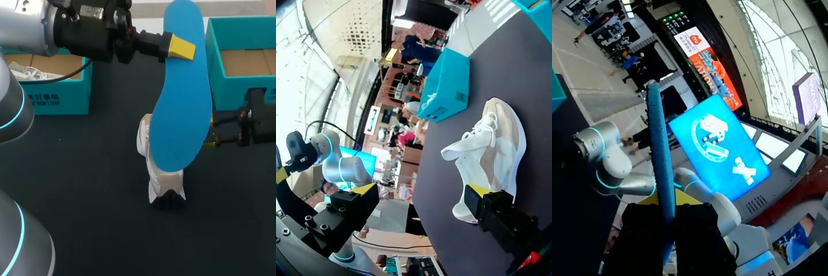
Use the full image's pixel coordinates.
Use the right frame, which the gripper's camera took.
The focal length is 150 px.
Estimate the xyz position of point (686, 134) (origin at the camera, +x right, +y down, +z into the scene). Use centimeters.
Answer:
(-3.1, -3.8, 148.6)

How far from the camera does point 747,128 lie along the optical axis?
445.6cm

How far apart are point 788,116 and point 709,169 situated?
5.41m

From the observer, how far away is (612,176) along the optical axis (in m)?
0.37

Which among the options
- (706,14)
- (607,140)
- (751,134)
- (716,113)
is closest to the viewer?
(607,140)

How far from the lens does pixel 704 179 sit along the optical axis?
54.34 inches

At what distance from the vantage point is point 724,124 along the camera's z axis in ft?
4.77

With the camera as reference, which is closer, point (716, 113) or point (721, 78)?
point (716, 113)

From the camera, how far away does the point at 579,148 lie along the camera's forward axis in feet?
0.98

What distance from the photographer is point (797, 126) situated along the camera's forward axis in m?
4.04

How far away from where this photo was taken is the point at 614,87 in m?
4.29

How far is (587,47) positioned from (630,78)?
126.23 inches

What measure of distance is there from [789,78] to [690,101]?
17.726ft

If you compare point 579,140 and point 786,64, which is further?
point 786,64

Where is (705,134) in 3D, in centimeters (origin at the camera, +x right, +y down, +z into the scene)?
(15.6, -3.7, 146.3)

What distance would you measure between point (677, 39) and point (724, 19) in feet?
8.94

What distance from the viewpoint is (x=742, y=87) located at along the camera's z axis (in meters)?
7.08

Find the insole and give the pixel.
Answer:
(660,151)
